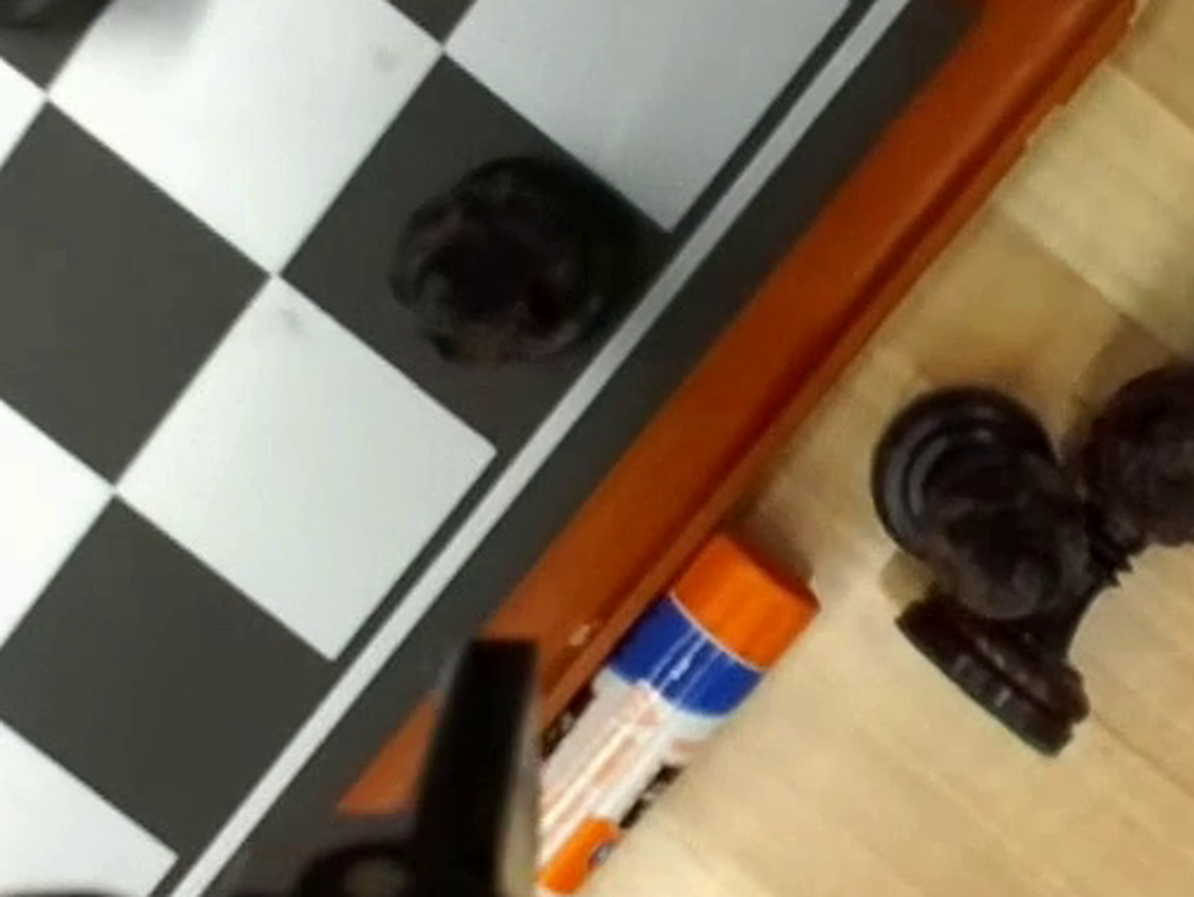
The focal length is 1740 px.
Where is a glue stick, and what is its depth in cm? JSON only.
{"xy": [707, 641], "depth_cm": 25.7}
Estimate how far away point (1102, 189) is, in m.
0.261
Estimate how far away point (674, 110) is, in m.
0.240
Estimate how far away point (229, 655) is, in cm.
25.6
